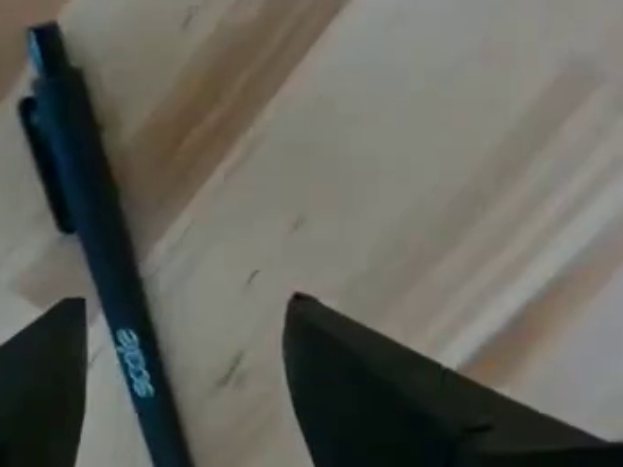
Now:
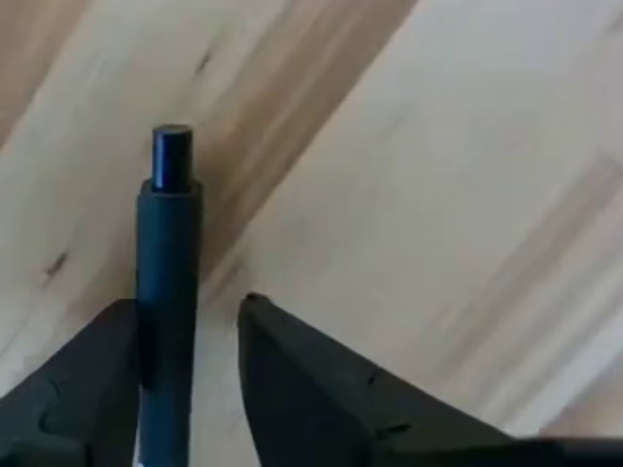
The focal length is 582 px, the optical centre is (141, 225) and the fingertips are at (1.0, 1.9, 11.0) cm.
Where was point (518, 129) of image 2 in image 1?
[498, 38]
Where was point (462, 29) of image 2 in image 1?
out of view
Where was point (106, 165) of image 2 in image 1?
[145, 45]
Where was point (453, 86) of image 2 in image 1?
out of view
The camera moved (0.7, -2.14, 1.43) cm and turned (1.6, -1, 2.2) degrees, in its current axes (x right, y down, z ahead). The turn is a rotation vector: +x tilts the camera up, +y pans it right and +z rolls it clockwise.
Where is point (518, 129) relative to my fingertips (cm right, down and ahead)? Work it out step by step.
Same point in image 1: (498, 38)
Lens distortion: small
With the camera's turn undone = (498, 38) rotated by (-1.6, 1, -2.2) degrees = (502, 40)
Disparity in y = 40 - 129 = -89 px
Pixels from centre = 40 - 225 = -185 px
Depth = (focal length * move down - pixels from centre * move ahead) / disparity = (582 * (-2.14) - (-185) * 1.43) / (-89) = (-1245.48 - (-264.55)) / (-89) = -980.93 / (-89) = 11.0 cm
Right of the camera = (x - centre x) * depth / focal length = (518 - 141) * 11.0 / 582 = 7.1 cm
Down from the camera = (y - centre y) * depth / focal length = (129 - 225) * 11.0 / 582 = -1.8 cm
From the fingertips = (right, down, depth) - fingertips = (7.1, -1.8, 11.0) - (1.0, 1.9, 11.0) = (6.1, -3.7, 0.0) cm
Between the fingers? no
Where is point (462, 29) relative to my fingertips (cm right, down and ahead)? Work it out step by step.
Same point in image 1: out of view, so can't triangulate
Depth by eye: about 9.5 cm
Right of the camera = (x - centre x) * depth / focal length = (462 - 141) * 9.5 / 582 = 5.2 cm
Down from the camera = (y - centre y) * depth / focal length = (29 - 225) * 9.5 / 582 = -3.2 cm
From the fingertips = (right, down, depth) - fingertips = (5.2, -3.2, 9.5) - (1.0, 1.9, 11.0) = (4.2, -5.1, -1.5) cm
Between the fingers? no
